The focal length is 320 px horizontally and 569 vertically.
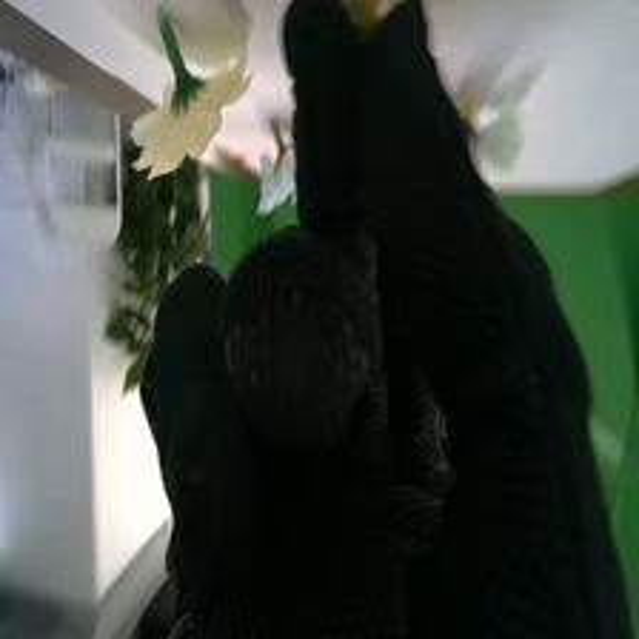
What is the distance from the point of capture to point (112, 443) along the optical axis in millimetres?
2483

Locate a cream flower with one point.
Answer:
(186, 126)

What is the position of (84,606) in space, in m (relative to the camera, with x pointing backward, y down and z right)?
(-2.397, 1.221, -1.789)

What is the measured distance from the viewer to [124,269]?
2494mm

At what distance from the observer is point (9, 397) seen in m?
2.35

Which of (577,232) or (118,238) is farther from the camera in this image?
(118,238)

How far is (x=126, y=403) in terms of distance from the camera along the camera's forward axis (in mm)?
2601

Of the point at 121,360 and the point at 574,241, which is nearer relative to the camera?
the point at 574,241

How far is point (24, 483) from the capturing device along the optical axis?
7.827 ft

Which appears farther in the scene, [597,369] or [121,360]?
[121,360]

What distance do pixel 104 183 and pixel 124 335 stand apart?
0.74 m

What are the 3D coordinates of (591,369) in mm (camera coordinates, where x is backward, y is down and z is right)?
(-1085, 100, 917)

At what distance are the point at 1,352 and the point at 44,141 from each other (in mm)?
998

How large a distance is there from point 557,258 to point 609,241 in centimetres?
16.9

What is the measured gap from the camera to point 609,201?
106.1 centimetres

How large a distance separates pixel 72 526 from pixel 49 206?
1.31m

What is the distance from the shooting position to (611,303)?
1.07m

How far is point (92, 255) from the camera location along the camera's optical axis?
2301 millimetres
